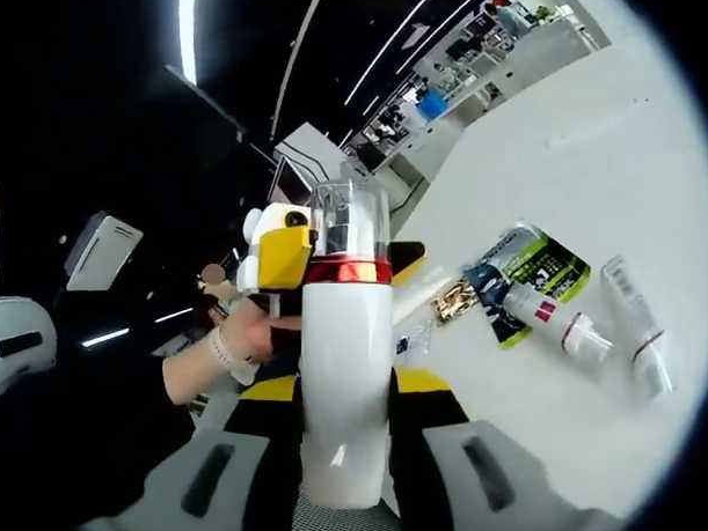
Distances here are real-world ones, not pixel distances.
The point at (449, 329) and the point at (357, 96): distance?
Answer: 220.9in
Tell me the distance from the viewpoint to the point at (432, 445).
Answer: 2.1in
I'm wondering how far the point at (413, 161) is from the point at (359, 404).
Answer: 124.9in
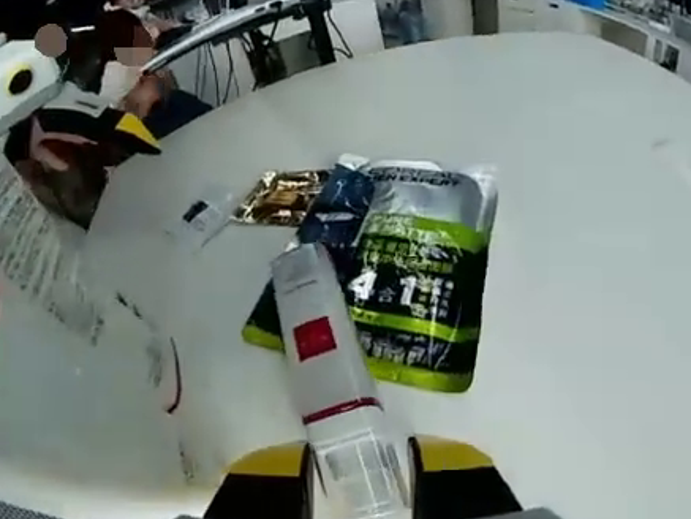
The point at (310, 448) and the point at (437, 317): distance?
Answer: 3.2in
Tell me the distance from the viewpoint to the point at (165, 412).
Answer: 5.7in
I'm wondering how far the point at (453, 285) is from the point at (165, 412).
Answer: 6.4in
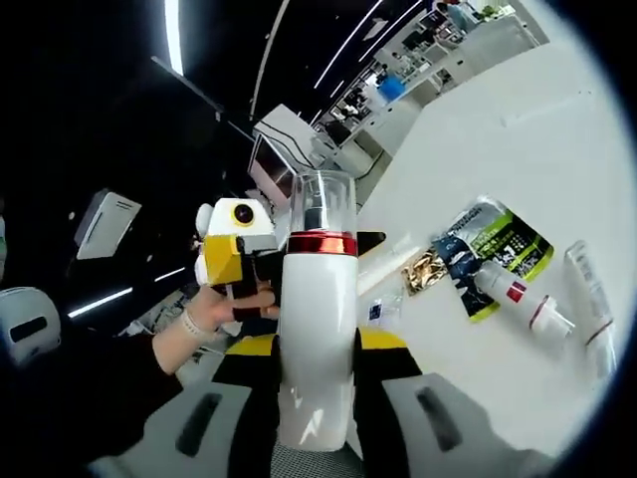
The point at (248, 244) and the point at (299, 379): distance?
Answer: 5.9in
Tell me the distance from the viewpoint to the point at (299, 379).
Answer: 3.3in
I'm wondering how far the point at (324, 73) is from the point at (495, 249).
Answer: 218.5in
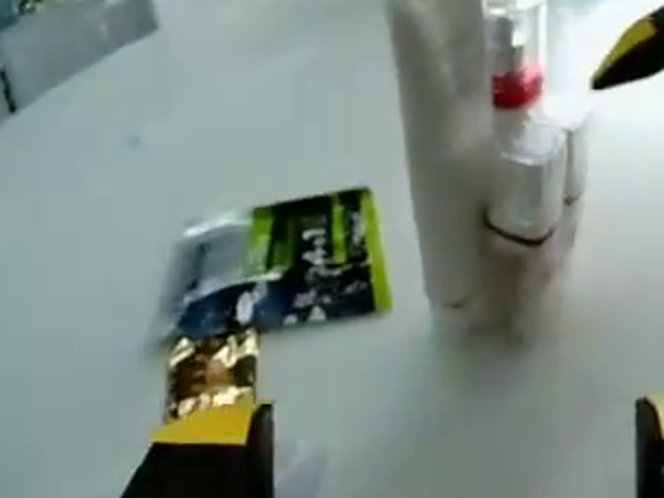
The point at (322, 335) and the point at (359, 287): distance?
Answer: 1.6in
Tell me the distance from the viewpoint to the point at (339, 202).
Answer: 13.8in
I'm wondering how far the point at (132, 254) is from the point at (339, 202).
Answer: 7.1in
